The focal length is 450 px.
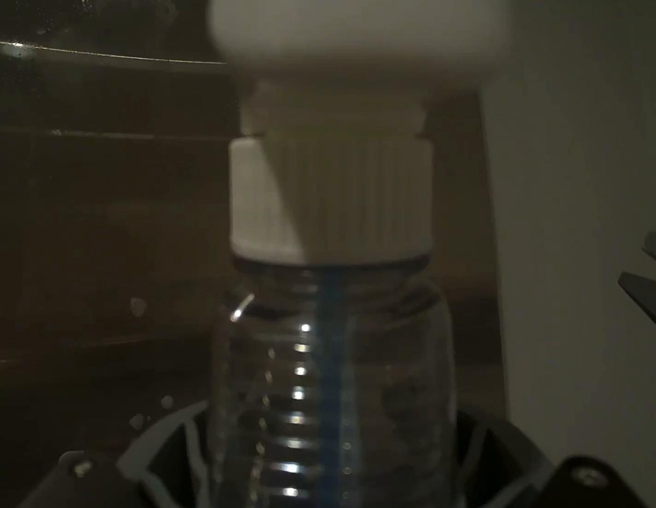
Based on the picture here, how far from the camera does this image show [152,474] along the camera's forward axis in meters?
0.08

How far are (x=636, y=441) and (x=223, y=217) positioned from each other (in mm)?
411

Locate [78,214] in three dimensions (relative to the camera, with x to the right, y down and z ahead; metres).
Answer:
(-0.102, -0.017, 0.177)

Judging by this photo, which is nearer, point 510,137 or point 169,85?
point 169,85

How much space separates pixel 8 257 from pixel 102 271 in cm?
3.7

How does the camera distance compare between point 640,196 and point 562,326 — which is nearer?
point 562,326

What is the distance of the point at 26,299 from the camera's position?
167 millimetres

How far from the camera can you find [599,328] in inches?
14.05

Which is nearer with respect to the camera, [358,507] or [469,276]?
[358,507]

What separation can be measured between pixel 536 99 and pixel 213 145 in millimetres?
282

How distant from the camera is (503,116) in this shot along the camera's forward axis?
0.34 meters

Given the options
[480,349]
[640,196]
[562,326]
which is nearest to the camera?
[480,349]

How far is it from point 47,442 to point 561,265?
357mm

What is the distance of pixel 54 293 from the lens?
17.1 centimetres

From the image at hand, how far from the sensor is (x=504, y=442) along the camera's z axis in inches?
3.38

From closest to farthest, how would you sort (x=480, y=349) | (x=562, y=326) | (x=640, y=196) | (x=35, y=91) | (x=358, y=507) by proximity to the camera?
(x=358, y=507), (x=35, y=91), (x=480, y=349), (x=562, y=326), (x=640, y=196)

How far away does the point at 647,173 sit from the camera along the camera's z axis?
402 mm

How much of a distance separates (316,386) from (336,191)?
0.03 meters

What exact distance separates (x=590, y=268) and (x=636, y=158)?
134mm

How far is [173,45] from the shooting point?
0.20 meters

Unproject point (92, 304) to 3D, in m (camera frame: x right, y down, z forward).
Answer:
(-0.095, 0.020, 0.176)

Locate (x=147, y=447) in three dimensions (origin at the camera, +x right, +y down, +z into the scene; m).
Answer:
(-0.036, 0.039, 0.086)

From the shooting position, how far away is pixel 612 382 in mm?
358
